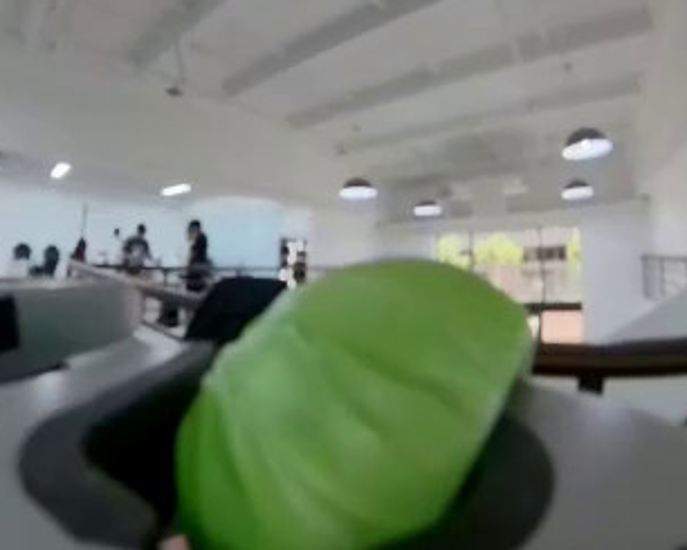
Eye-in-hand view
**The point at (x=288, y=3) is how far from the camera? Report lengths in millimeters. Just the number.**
2531

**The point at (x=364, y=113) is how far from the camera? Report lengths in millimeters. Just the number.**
4665

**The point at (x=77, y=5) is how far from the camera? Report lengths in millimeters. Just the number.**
1822

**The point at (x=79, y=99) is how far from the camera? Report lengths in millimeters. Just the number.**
2855

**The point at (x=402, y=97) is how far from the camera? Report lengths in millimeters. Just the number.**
4191

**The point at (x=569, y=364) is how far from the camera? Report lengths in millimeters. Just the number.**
678

